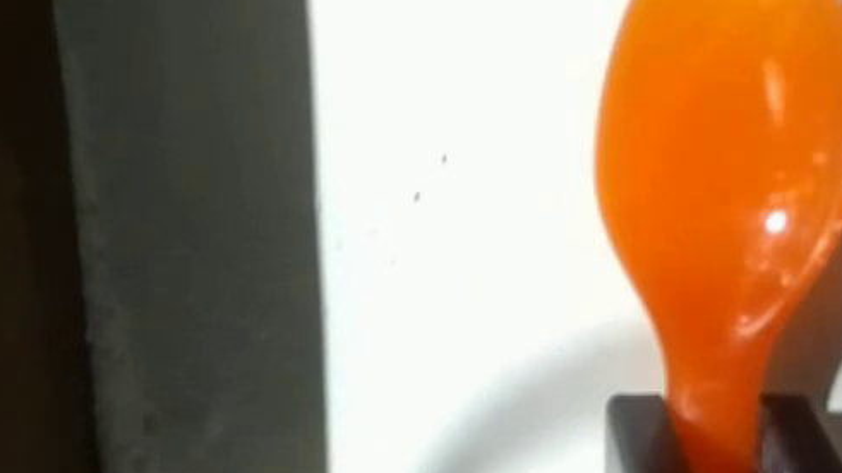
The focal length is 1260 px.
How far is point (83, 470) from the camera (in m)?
0.187
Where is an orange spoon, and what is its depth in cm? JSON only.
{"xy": [731, 112], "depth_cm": 15.7}
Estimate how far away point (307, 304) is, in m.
0.184
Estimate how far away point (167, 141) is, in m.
0.177
